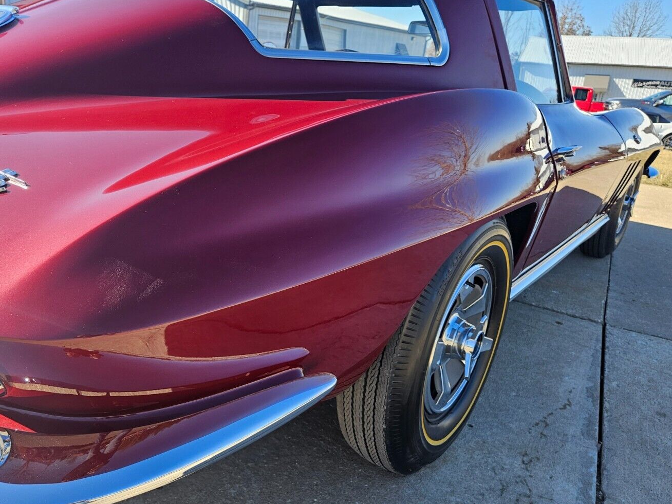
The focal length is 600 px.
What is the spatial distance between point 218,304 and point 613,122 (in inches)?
126

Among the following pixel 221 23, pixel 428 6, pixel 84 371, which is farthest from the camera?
pixel 428 6

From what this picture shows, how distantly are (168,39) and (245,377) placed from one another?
1.01 m

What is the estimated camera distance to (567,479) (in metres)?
2.05

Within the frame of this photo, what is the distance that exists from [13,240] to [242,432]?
0.57 meters

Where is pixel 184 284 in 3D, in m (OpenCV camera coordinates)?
(-0.28, 0.06, 1.10)

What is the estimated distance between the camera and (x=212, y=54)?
1672mm

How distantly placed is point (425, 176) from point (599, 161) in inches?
77.9

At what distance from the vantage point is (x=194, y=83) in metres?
1.63

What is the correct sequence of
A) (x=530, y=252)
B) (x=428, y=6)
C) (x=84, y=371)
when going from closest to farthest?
(x=84, y=371)
(x=428, y=6)
(x=530, y=252)

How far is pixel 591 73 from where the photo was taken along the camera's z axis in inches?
1460

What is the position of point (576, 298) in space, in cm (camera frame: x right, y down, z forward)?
(150, 29, 378)

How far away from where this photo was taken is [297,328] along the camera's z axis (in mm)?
1296

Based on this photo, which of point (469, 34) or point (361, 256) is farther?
point (469, 34)

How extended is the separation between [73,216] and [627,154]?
3504 millimetres

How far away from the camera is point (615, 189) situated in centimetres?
395

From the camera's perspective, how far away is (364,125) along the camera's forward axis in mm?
1468

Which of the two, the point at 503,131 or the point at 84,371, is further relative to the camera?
the point at 503,131

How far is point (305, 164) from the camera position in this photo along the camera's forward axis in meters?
1.32

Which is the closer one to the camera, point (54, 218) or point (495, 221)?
point (54, 218)

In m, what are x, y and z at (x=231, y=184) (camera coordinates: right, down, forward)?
(-0.21, -0.14, 1.20)

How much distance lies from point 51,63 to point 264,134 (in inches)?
29.1

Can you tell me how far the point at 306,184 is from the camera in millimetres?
1301
